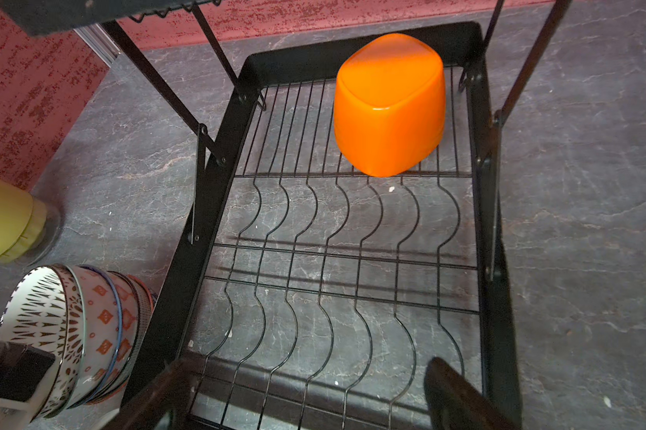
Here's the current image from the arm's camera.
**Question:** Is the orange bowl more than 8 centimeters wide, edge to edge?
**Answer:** yes

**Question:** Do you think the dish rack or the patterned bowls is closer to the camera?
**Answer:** The patterned bowls.

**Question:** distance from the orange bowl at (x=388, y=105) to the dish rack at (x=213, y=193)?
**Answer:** Looks like 20.5 centimeters.

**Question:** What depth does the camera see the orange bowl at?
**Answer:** The orange bowl sits about 22.5 centimeters away.

